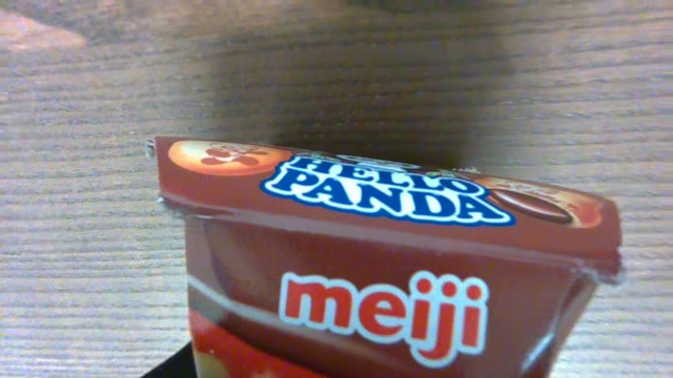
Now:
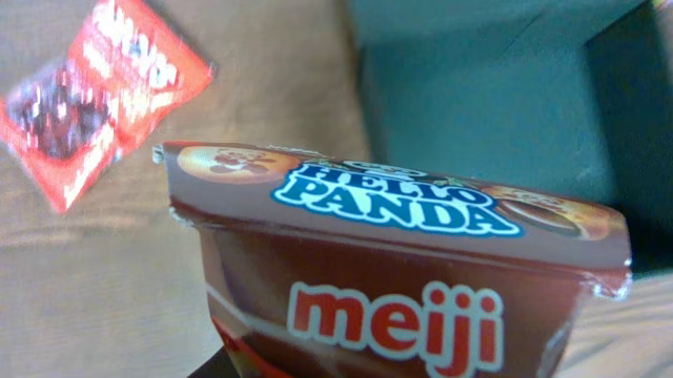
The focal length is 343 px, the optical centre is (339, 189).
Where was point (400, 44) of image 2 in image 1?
out of view
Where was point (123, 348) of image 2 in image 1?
[56, 363]
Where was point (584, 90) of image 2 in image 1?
out of view
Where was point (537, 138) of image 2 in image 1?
out of view
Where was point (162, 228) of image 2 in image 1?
[131, 66]
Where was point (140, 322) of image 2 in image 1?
[90, 318]
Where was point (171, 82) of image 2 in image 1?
out of view
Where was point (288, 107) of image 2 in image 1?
out of view
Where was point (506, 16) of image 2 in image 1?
out of view
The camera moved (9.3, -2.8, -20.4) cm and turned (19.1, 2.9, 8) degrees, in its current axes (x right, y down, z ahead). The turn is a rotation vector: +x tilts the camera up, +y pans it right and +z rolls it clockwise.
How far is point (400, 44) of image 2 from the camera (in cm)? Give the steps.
Match in image 1: out of view, so can't triangulate
Depth ~ 23.3 cm
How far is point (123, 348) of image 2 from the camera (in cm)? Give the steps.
Match in image 1: (56, 363)
Lens distortion: small
Without the rotation = (56, 363) rotated by (-19.1, -2.9, -8) degrees = (-27, 622)
Parallax in y = 622 - 348 = 274 px
Pixels from centre = 622 - 189 = 433 px
Depth = (focal length * move down - pixels from centre * move ahead) / parallax = (343 * (-2.8) - 433 * (-20.4)) / 274 = (-960.4 - (-8833.2)) / 274 = 7872.8 / 274 = 28.7 cm
